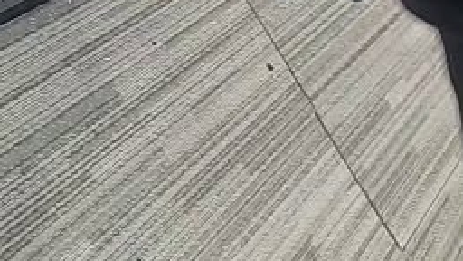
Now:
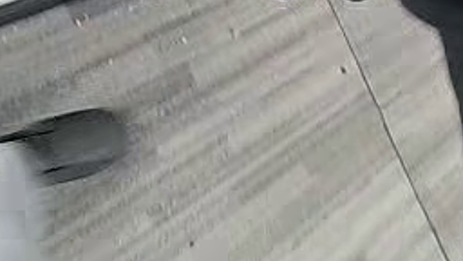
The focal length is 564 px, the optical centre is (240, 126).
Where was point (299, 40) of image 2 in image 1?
[221, 41]
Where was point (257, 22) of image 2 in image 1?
[179, 31]
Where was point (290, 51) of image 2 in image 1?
[214, 53]
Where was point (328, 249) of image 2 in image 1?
[275, 241]
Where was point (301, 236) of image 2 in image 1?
[247, 234]
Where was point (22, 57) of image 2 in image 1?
out of view
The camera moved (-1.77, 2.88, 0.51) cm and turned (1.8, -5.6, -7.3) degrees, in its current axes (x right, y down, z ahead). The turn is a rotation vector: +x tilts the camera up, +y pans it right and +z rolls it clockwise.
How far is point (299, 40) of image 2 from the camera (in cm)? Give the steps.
Match in image 1: (221, 41)
Lens distortion: small
Without the rotation = (221, 41) rotated by (-1.8, 5.6, 7.3) degrees = (286, 61)
Disparity in y = 61 - 40 = 21 px
Pixels from centre = 61 - 126 = -65 px
Depth = (focal length * move down - pixels from centre * move ahead) / disparity = (564 * 2.88 - (-65) * 0.51) / 21 = (1624.32 - (-33.15)) / 21 = 1657.47 / 21 = 78.9 cm
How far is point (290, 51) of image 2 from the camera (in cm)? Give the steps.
Match in image 1: (214, 53)
Lens distortion: small
Without the rotation = (214, 53) rotated by (-1.8, 5.6, 7.3) degrees = (277, 72)
Disparity in y = 72 - 51 = 21 px
Pixels from centre = 72 - 126 = -54 px
Depth = (focal length * move down - pixels from centre * move ahead) / disparity = (564 * 2.88 - (-54) * 0.51) / 21 = (1624.32 - (-27.54)) / 21 = 1651.86 / 21 = 78.7 cm
